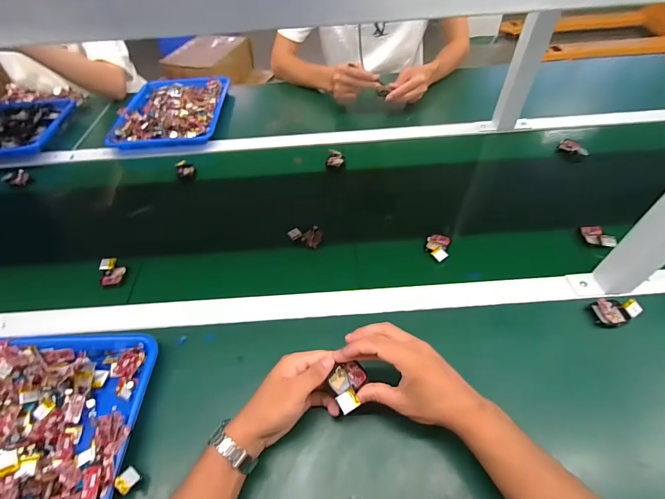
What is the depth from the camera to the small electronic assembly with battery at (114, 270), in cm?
56.9
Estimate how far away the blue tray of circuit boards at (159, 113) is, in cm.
88.1
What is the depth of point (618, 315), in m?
0.477
